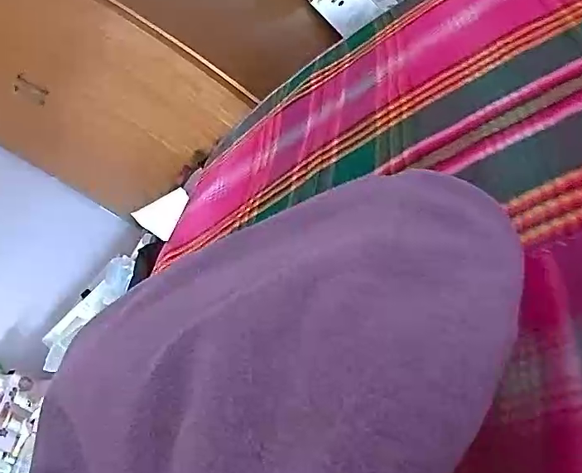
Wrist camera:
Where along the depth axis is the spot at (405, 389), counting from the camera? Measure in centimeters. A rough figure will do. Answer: Roughly 9 centimeters.
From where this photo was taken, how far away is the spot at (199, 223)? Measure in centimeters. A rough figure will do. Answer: It's about 47 centimeters away.
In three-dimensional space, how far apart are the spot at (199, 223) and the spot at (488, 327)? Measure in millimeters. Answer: I'd say 384 millimeters.
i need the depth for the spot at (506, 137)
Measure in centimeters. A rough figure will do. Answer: 22 centimeters or so.
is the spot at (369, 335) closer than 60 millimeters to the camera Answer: no
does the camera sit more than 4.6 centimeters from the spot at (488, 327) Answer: yes
